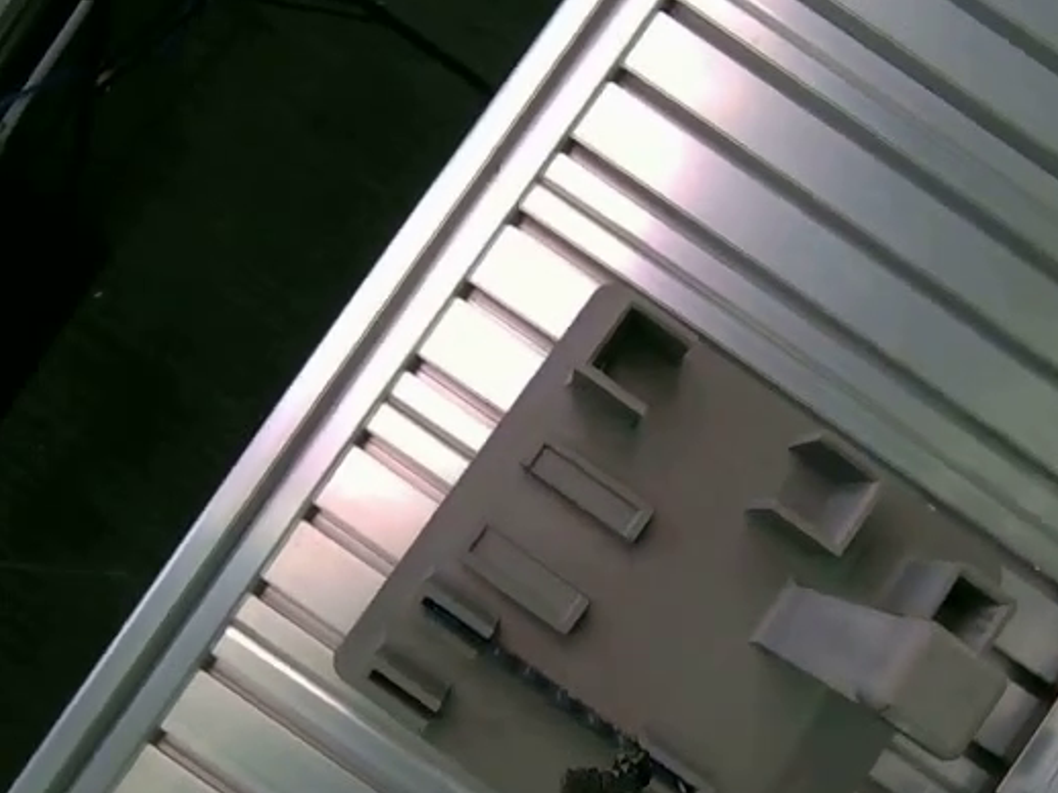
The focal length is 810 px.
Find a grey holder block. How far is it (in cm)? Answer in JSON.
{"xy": [903, 667], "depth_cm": 21.2}
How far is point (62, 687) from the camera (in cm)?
112.1
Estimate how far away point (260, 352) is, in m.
1.139
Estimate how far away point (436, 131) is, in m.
1.155
